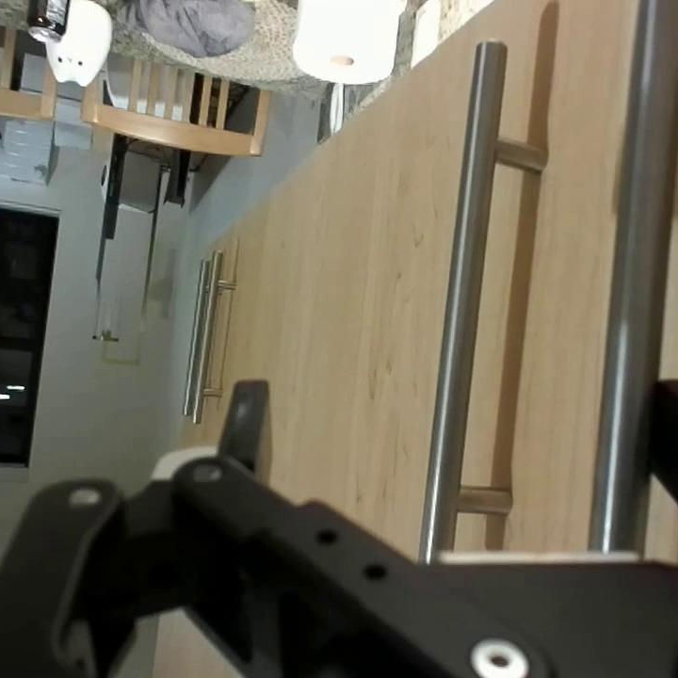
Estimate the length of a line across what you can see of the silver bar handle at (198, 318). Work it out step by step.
Actual span: about 21.7 cm
Opposite edges: (187, 416), (206, 260)
Span in the image = sqrt((206 - 187)^2 + (416 - 260)^2) = 157 px
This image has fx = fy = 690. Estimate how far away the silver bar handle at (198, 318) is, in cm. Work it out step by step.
Distance from the camera = focal length * actual span / span in the image = 690 * 21.7 / 157 = 95.4 cm
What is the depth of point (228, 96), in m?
1.893
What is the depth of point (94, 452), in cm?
451.5
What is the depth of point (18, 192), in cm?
444.6
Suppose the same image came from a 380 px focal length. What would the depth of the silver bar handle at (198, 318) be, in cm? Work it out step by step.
Distance from the camera = focal length * actual span / span in the image = 380 * 21.7 / 157 = 52.5 cm
